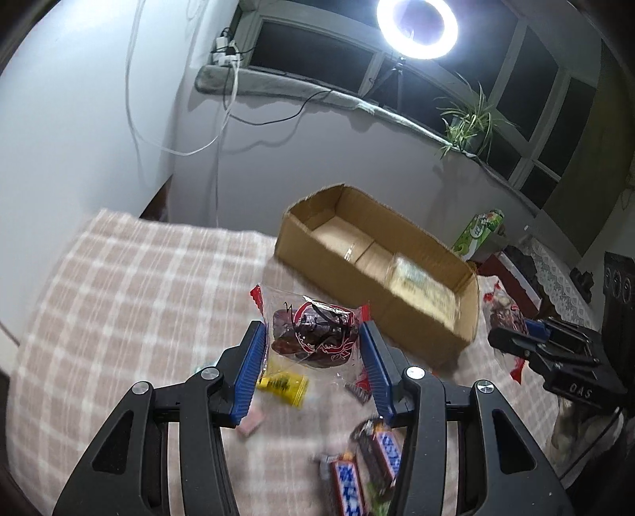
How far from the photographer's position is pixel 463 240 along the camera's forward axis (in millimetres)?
905

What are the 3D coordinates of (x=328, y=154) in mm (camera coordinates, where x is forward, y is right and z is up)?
(644, 42, 309)

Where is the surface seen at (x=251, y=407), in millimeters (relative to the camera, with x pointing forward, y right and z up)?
(168, -49, -115)

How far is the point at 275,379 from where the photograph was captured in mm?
186

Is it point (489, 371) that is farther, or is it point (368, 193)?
point (368, 193)

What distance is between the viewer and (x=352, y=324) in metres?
0.12

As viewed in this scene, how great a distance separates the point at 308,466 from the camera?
14.4 centimetres

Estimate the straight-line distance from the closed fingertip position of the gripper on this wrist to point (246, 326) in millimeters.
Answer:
116

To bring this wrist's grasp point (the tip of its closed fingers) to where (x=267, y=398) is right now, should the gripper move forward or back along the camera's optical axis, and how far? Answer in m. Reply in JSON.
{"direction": "forward", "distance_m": 0.049}

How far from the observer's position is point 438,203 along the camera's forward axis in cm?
79.7

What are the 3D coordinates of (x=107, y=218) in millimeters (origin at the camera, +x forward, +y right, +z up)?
(244, -283, 63)

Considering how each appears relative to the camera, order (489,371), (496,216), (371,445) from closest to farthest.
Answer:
1. (371,445)
2. (489,371)
3. (496,216)

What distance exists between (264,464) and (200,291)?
0.573ft

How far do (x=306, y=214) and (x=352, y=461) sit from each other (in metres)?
0.29

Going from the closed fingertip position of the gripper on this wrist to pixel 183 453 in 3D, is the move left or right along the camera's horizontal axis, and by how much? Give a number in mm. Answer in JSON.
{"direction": "left", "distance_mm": 33}

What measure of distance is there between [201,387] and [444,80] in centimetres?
175.7

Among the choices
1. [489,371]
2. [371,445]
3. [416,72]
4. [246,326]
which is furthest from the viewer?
[416,72]

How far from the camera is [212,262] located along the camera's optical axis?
263 mm

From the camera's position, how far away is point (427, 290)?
0.919 ft

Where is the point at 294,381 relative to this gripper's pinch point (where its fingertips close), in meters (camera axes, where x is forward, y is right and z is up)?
(0.062, -0.016, -0.066)

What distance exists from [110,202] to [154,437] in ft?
1.40

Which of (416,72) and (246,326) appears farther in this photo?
(416,72)

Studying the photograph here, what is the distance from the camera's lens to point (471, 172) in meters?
0.71

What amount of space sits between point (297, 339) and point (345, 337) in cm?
2.3

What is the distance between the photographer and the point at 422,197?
0.77 meters

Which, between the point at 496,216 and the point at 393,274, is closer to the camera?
the point at 393,274

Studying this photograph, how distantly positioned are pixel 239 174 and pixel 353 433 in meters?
0.68
